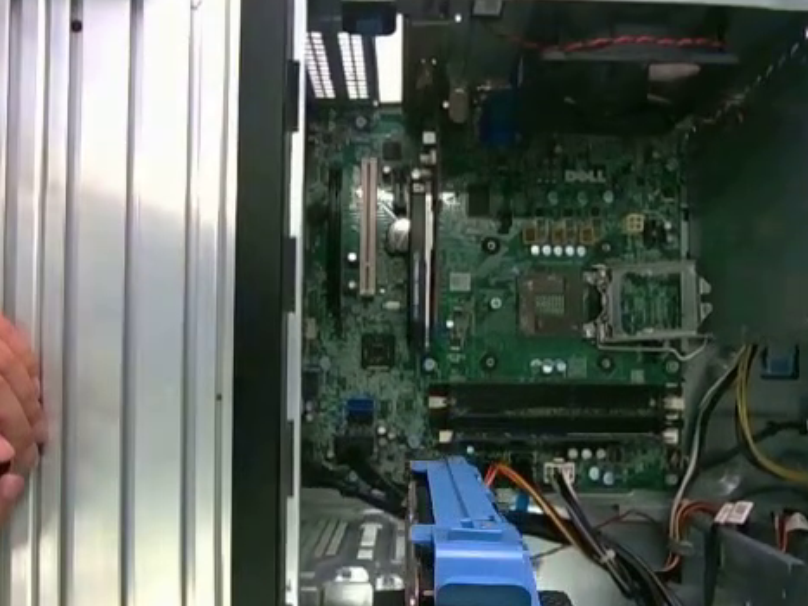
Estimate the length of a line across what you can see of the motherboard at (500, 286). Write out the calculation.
Real span ≈ 20.2 cm
Edges: (490, 461), (508, 148)
Span in the image = √((508 − 490)² + (461 − 148)²) = 314 px
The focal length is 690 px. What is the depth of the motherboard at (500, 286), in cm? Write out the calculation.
Distance = focal length × real span ÷ span in the image = 690 × 20.2 ÷ 314 = 44.4 cm
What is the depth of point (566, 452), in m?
0.433
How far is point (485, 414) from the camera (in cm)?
43.0
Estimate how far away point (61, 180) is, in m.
0.456
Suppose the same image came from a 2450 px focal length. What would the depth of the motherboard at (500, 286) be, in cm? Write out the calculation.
Distance = focal length × real span ÷ span in the image = 2450 × 20.2 ÷ 314 = 157.6 cm
